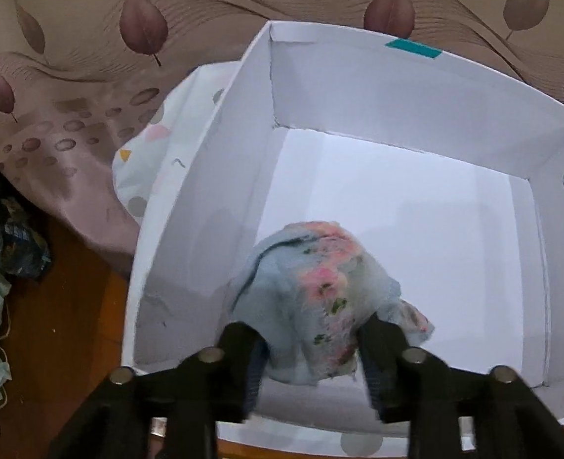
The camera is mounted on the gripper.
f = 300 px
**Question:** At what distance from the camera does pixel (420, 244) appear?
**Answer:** 22.7 centimeters

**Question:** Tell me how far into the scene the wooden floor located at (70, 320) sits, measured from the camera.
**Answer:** 66.8 centimeters

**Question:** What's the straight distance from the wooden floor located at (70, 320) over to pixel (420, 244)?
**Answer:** 86.4 centimeters

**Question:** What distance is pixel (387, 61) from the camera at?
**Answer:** 18.6 centimeters

